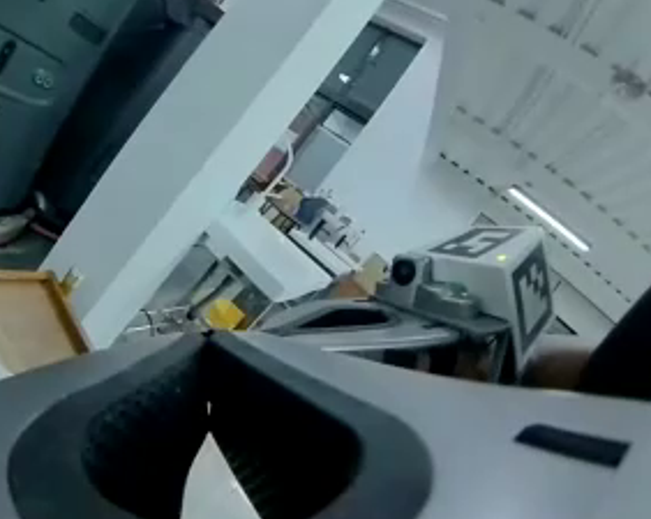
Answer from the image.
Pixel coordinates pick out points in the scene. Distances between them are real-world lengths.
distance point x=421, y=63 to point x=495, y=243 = 652 centimetres
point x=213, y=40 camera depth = 71 centimetres
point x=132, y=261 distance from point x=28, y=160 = 40 centimetres
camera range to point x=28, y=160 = 64 centimetres
